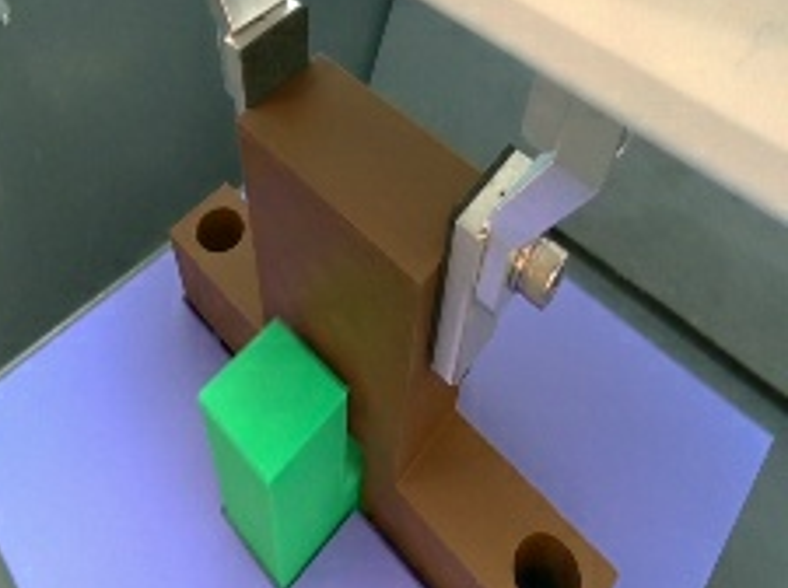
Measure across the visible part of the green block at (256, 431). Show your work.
Real span ~ 5.9 cm
Endpoints: (210, 385), (341, 516)
Span in the image = sqrt((341 - 210)**2 + (516 - 385)**2) = 185 px
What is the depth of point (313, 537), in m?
0.178
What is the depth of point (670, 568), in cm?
18.4
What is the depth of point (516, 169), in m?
0.112
